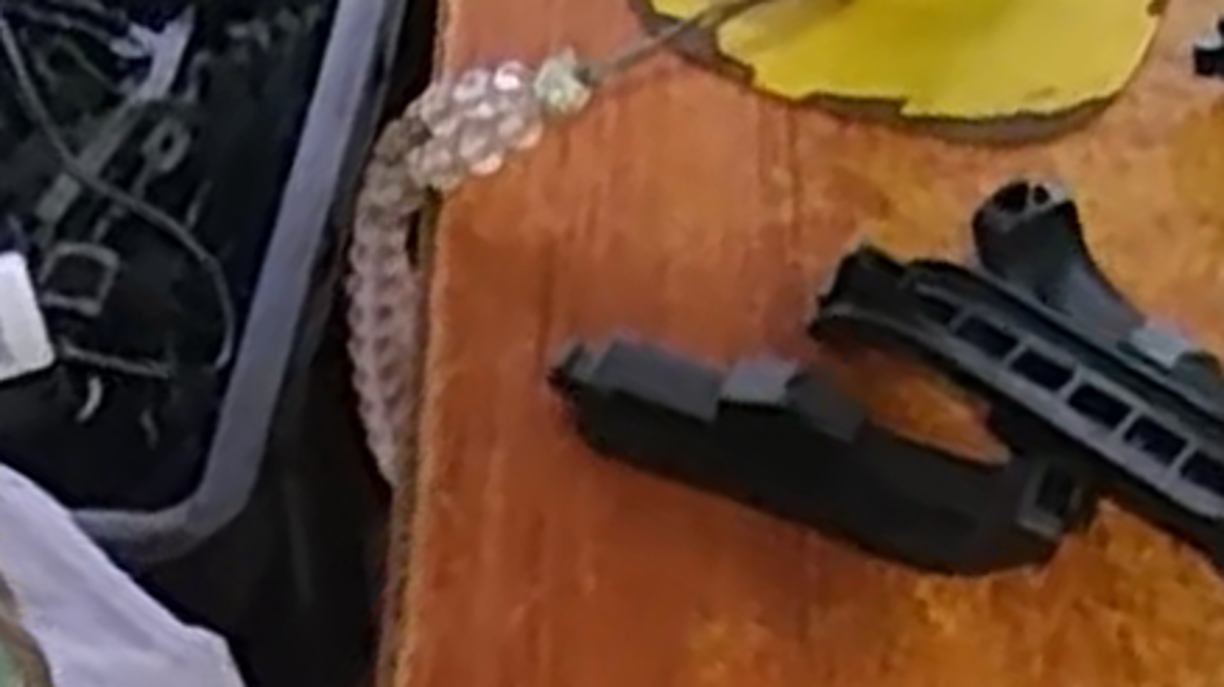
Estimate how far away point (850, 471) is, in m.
0.297
